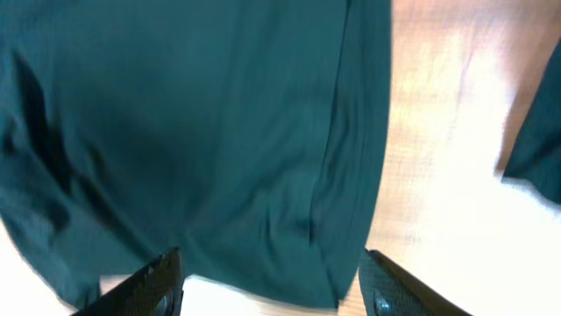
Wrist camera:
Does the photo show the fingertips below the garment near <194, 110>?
Yes.

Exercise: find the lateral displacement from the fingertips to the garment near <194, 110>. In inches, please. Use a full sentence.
Measured left/right from the fingertips, the garment near <194, 110> sits 3.4 inches to the left.

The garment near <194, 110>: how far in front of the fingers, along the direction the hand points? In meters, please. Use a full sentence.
Along the gripper's pointing direction, the garment near <194, 110> lies ahead of the fingertips by 0.212 meters.

